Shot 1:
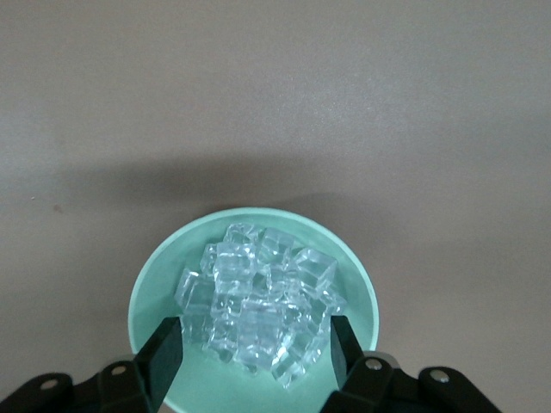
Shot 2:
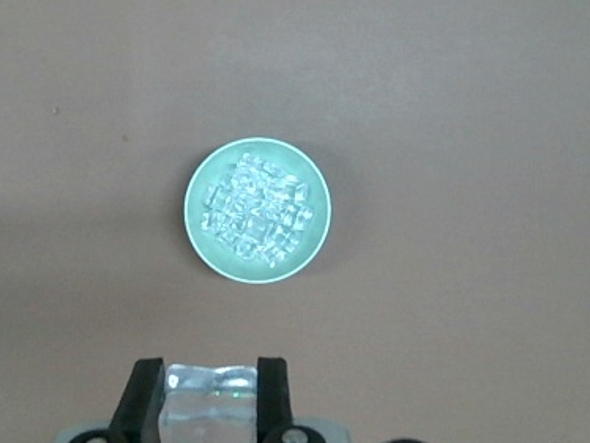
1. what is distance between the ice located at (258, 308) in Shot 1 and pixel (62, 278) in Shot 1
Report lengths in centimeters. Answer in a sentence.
It comes to 13.8 cm.
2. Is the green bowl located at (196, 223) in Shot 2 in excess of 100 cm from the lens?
no
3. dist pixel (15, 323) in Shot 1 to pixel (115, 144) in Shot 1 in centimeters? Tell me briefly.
Just about 14.8 cm.
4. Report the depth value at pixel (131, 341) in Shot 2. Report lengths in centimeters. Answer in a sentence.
Pixel (131, 341) in Shot 2 sits about 61.6 cm away.
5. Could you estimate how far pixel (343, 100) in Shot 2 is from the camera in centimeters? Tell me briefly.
60.5 cm or so.
